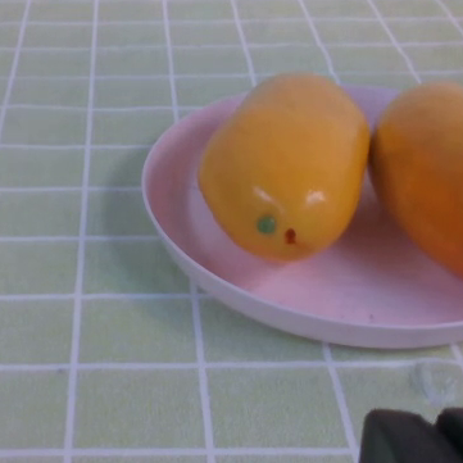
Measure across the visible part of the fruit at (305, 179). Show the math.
Physical size ≈ 6.4 cm
Opposite edges: (231, 116), (350, 218)
Size in pixels = √((350 − 231)² + (218 − 116)²) = 157 px
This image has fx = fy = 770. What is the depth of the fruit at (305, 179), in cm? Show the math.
Distance from the camera = focal length × physical size ÷ size in pixels = 770 × 6.4 ÷ 157 = 31.4 cm
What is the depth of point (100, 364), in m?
0.29
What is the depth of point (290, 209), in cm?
28.6
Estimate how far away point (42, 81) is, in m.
0.47
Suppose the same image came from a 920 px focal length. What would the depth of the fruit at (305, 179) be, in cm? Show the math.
Distance from the camera = focal length × physical size ÷ size in pixels = 920 × 6.4 ÷ 157 = 37.5 cm
